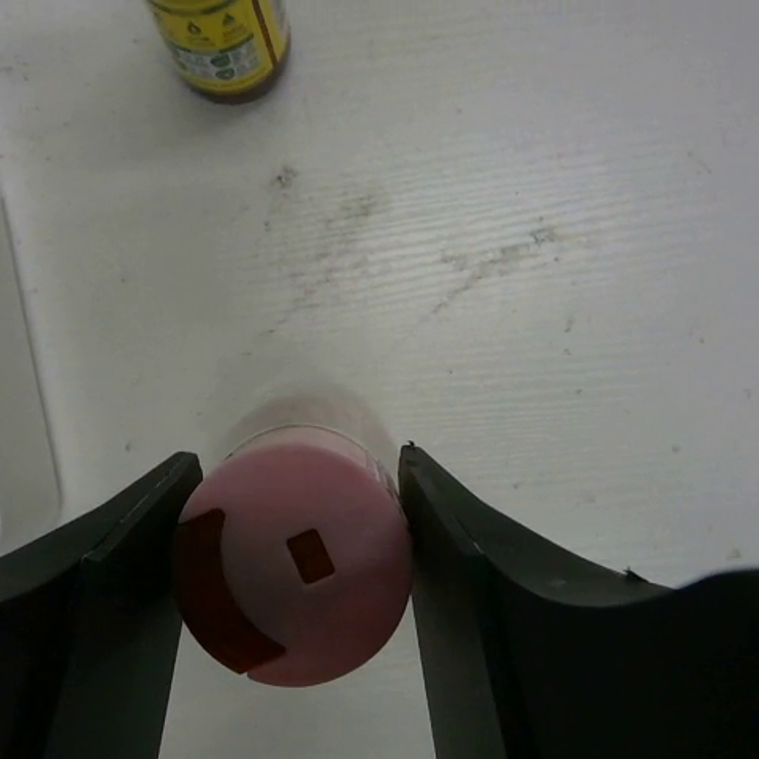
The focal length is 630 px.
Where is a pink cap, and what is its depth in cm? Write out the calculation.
Pixel: (293, 545)
Opposite edges: (293, 433), (293, 685)
Size in the image = 685 - 433 = 252 px
Physical size ~ 4.6 cm
Distance from the camera = focal length * physical size / size in the image = 630 * 4.6 / 252 = 11.5 cm
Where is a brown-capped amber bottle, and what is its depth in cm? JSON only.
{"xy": [227, 43], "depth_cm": 19.1}
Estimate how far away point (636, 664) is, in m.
0.04
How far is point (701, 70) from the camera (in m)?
0.22
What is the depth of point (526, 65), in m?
0.23
